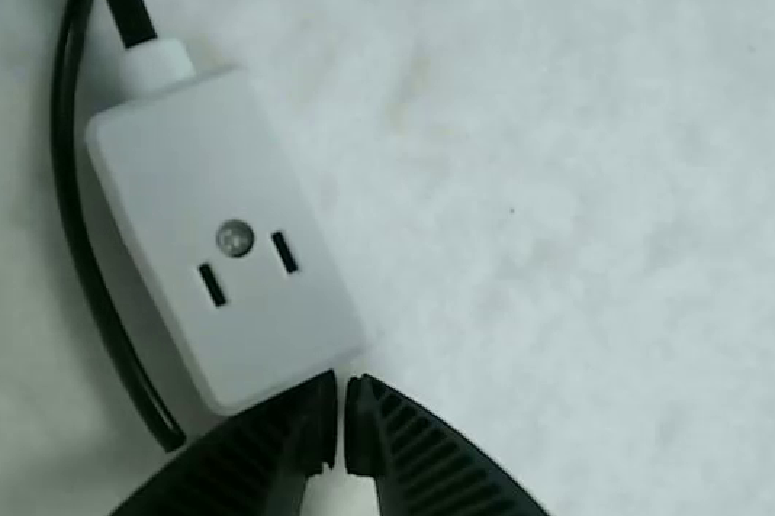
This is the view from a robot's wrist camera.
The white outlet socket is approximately 1.1in in width.
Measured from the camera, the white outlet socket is 4.3in away.
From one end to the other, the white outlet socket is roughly 2.1in.
